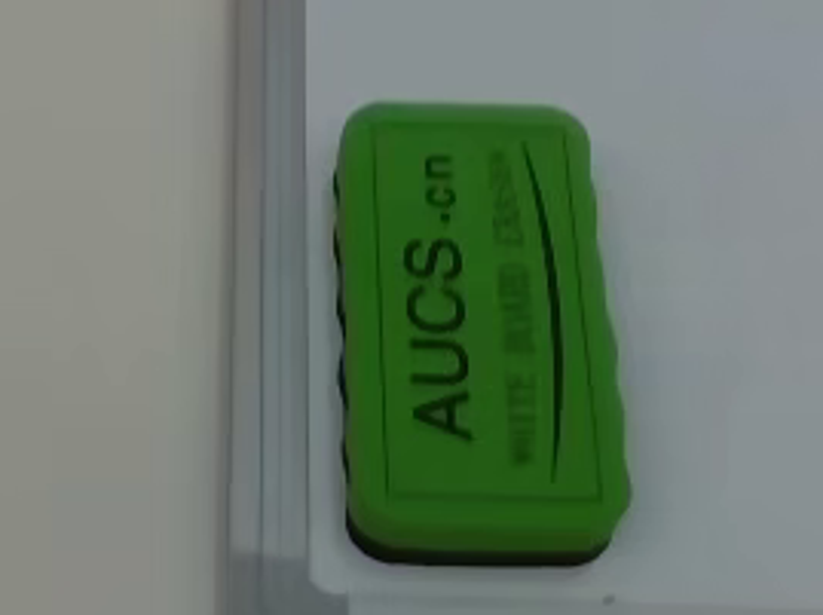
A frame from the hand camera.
Prompt: Depth of the eraser from the viewer?
Response: Roughly 40.1 centimeters

Prompt: How wide does the eraser measure?
Response: Roughly 5.9 centimeters

